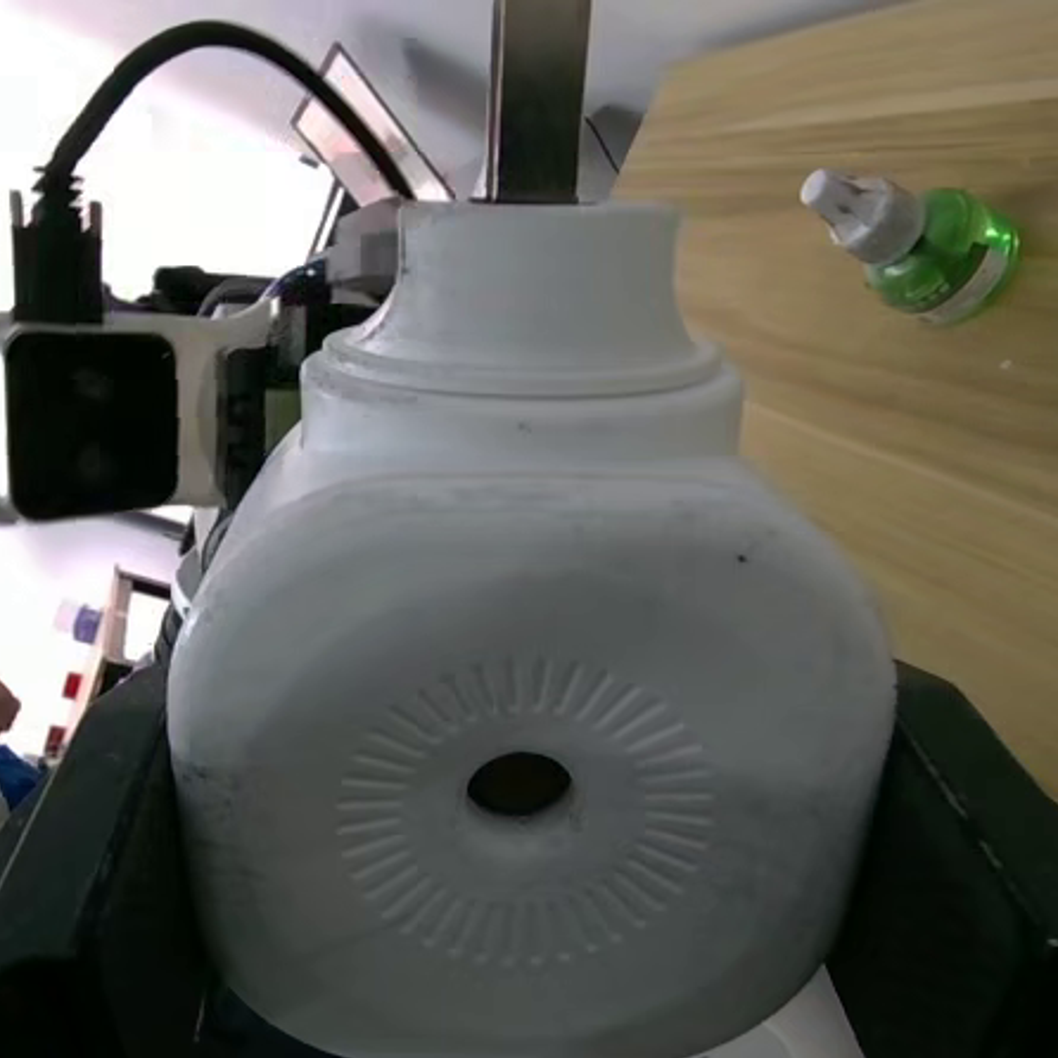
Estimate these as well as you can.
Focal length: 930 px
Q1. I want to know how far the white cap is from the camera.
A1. The white cap sits about 31.7 centimeters away.

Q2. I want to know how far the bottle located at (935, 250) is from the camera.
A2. The bottle located at (935, 250) sits about 32.2 centimeters away.

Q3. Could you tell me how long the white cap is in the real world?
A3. It comes to about 4.5 centimeters.

